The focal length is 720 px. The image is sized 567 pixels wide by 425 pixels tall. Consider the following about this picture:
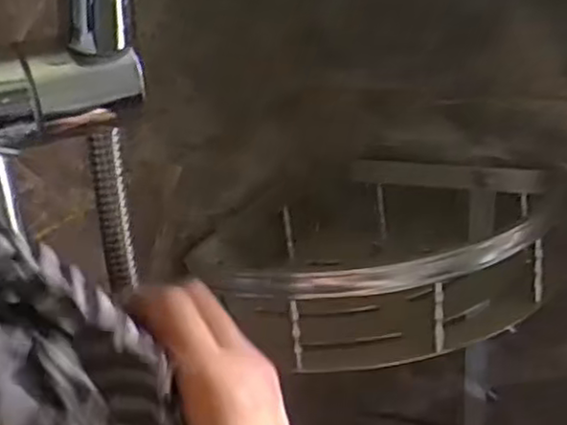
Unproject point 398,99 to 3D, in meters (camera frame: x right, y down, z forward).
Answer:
(0.094, -0.093, 0.586)

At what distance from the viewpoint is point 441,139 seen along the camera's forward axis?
23.19 inches

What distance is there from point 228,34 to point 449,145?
0.202 m

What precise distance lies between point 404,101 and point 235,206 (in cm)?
16.6

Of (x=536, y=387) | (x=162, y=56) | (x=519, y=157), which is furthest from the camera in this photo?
(x=536, y=387)

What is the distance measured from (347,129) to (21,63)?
383 millimetres

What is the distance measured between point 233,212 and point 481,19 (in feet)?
0.776

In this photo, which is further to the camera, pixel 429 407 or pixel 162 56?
pixel 429 407

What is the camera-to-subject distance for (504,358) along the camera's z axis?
65.5cm

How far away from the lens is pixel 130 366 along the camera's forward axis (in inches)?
10.86

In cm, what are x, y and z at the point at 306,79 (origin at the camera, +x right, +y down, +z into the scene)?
(2.0, -11.1, 60.2)

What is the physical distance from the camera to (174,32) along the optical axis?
453 millimetres

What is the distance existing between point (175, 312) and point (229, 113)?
256 mm

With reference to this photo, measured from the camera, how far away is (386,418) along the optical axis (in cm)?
72.6

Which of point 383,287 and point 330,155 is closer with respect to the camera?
point 383,287

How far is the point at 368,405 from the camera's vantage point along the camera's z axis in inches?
28.56

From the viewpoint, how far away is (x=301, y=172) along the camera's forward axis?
630 mm

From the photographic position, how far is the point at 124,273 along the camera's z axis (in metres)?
0.327

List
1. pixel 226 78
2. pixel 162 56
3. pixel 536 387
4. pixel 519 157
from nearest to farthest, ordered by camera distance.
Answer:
1. pixel 162 56
2. pixel 226 78
3. pixel 519 157
4. pixel 536 387

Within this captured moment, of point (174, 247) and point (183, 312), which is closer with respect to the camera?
point (183, 312)

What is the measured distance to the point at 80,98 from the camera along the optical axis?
271 millimetres

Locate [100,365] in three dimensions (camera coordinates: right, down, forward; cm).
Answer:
(-7.0, 5.8, 27.4)

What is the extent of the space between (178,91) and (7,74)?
20.7 cm
